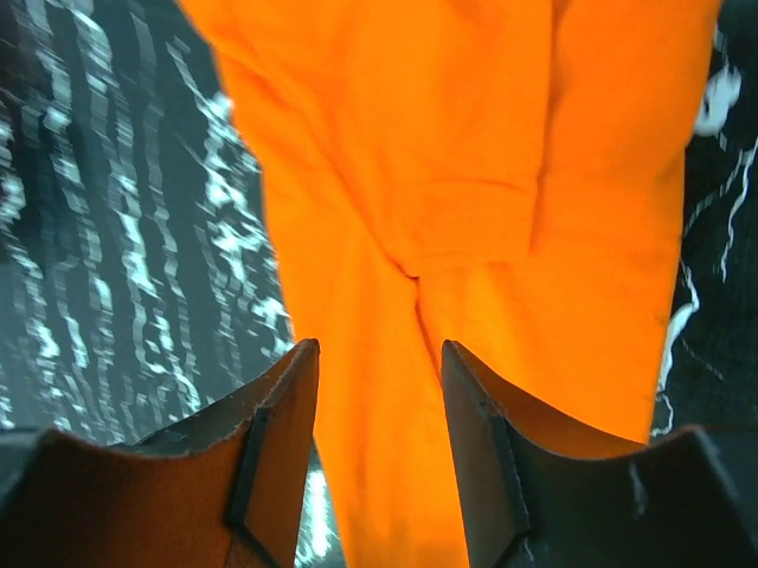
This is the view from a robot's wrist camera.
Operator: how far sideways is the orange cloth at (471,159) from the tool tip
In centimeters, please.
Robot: right 4.2
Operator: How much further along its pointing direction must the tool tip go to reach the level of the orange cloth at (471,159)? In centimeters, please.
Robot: 9.9
